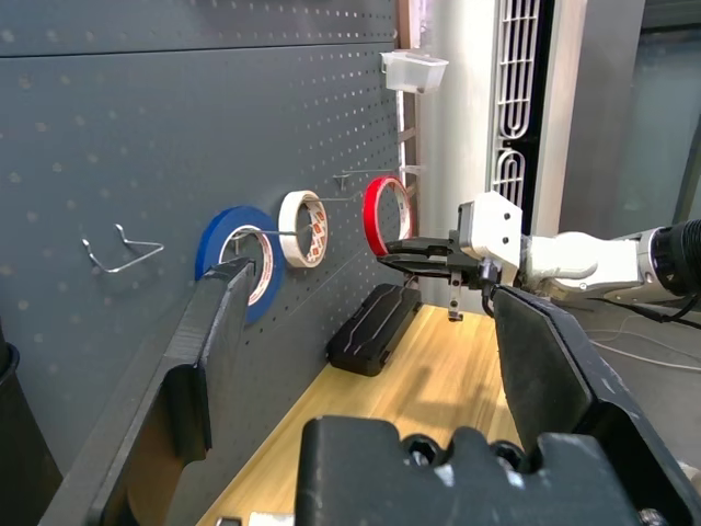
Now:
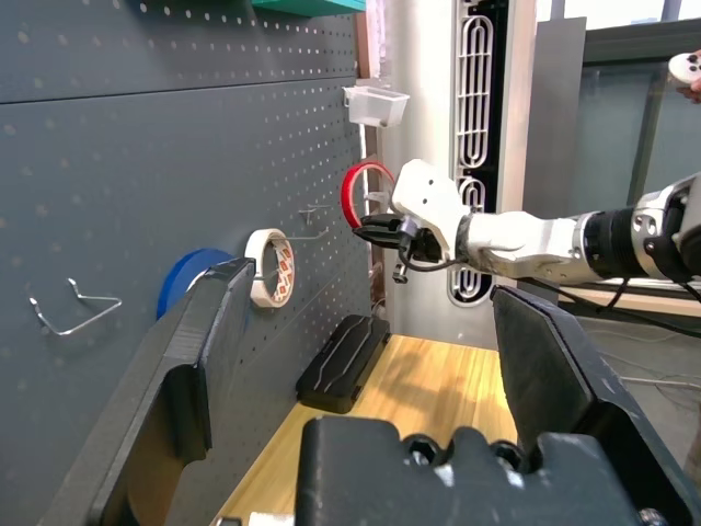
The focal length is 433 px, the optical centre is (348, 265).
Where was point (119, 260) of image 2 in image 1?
[162, 210]
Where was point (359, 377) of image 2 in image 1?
[389, 342]
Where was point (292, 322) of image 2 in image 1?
[325, 285]
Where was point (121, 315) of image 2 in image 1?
[163, 263]
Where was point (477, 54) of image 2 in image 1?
[522, 18]
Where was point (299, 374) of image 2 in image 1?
[330, 336]
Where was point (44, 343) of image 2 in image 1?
[94, 282]
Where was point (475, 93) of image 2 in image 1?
[519, 60]
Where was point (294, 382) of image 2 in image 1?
[324, 344]
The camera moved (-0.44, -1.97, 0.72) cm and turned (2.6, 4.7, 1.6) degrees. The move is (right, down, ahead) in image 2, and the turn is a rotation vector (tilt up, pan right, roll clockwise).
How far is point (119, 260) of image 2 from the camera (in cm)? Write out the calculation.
Same point in image 1: (162, 210)
Lens distortion: small
Without the rotation = (162, 210) rotated by (-2.6, -4.7, -1.6) degrees = (118, 234)
Parallax in y = 234 - 260 = -26 px
Pixels from centre = 234 - 265 = -31 px
Depth = (focal length * move down - pixels from centre * move ahead) / parallax = (433 * (-1.97) - (-31) * 0.72) / (-26) = (-853.01 - (-22.32)) / (-26) = -830.69 / (-26) = 31.9 cm
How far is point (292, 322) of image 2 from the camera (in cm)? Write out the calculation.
Same point in image 1: (325, 285)
Lens distortion: small
Without the rotation = (325, 285) rotated by (-2.6, -4.7, -1.6) degrees = (290, 306)
Parallax in y = 306 - 322 = -16 px
Pixels from centre = 306 - 265 = 41 px
Depth = (focal length * move down - pixels from centre * move ahead) / parallax = (433 * (-1.97) - 41 * 0.72) / (-16) = (-853.01 - 29.52) / (-16) = -882.53 / (-16) = 55.2 cm
